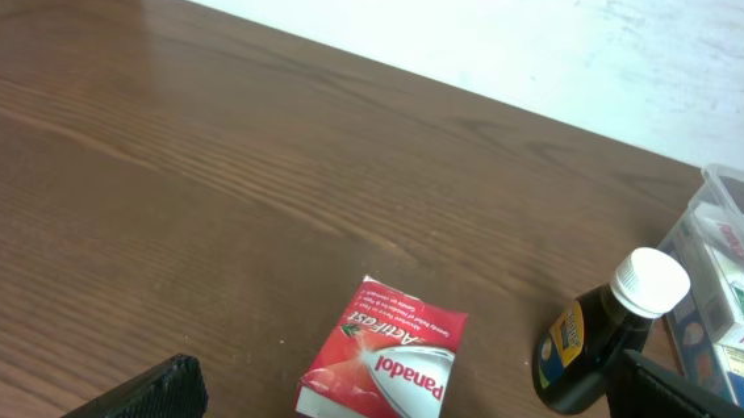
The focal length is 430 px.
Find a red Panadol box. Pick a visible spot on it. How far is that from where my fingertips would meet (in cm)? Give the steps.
Where the fingertips would meet: at (392, 375), depth ~ 9.5 cm
Red Panadol box: at (373, 381), depth ~ 21.7 cm
Ahead = object depth - fingertip depth = 21.7 - 9.5 = 12.2 cm
Right of the fingertips ~ -1.1 cm
Down from the fingertips ~ 4.7 cm
Straight-line distance = sqrt(ahead**2 + right**2 + down**2) = sqrt(12.2**2 + (-1.1)**2 + 4.7**2) = 13.1 cm
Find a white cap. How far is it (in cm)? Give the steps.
Location: (651, 283)
Edge pixels: (625, 307), (672, 259)
Size in the image = sqrt((672 - 625)**2 + (307 - 259)**2) = 67 px
Actual size ~ 3.4 cm
Depth = focal length * actual size / size in the image = 430 * 3.4 / 67 = 21.8 cm
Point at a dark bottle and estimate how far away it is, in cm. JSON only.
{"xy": [605, 324], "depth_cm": 22.1}
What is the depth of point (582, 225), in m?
0.418
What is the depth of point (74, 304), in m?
0.248
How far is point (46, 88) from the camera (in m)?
0.395
